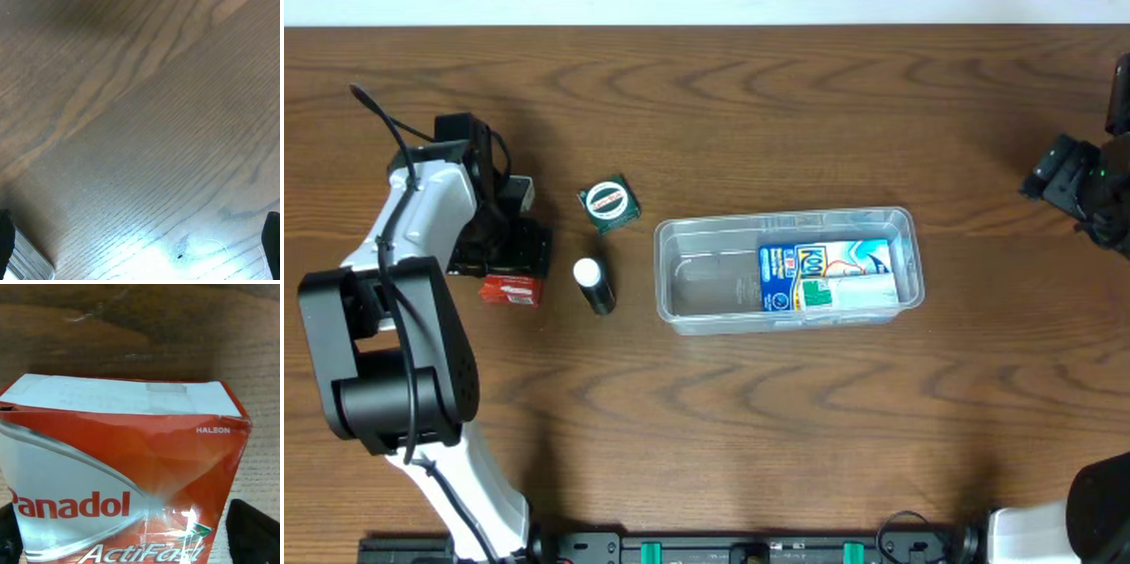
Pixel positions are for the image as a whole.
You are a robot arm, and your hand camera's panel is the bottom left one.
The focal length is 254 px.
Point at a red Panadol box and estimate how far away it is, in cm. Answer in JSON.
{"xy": [119, 463], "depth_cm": 6.6}
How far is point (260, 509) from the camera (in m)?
0.12
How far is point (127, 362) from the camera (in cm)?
9.2
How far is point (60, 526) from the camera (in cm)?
7.3
